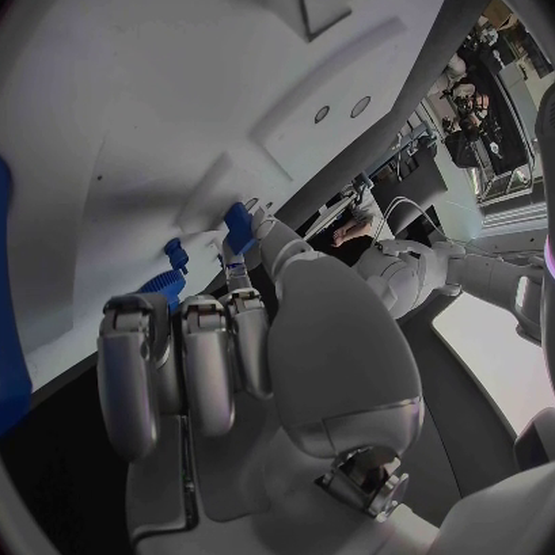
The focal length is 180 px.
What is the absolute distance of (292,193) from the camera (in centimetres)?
22.0

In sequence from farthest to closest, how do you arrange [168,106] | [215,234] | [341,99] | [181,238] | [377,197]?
[377,197]
[215,234]
[181,238]
[341,99]
[168,106]

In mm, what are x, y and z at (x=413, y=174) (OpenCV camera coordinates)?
(1055, -649, 1103)

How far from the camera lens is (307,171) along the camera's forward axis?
18.7 cm

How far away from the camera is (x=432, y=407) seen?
3.668ft

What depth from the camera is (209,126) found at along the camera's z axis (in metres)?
0.067

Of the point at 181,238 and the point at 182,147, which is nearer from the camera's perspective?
the point at 182,147

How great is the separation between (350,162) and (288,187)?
0.712 ft

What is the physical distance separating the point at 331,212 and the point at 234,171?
61.31 inches

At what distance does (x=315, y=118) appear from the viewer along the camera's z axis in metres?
0.100

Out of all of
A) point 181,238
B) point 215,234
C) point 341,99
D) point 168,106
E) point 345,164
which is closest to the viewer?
point 168,106

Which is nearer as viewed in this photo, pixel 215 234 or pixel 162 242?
pixel 162 242

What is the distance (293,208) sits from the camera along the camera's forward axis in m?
0.341

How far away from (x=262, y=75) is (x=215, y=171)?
0.048 meters

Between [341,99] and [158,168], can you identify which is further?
[341,99]

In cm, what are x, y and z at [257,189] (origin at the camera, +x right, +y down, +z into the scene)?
(-1.6, -5.6, 13.8)

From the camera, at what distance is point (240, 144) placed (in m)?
0.091

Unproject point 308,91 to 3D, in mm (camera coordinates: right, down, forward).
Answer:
(16, -79, 77)

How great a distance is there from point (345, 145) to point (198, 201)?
186 mm

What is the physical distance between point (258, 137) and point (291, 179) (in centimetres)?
9.6

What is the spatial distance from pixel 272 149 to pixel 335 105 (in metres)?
0.051

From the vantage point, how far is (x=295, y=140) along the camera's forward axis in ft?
0.359

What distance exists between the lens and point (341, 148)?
0.631ft
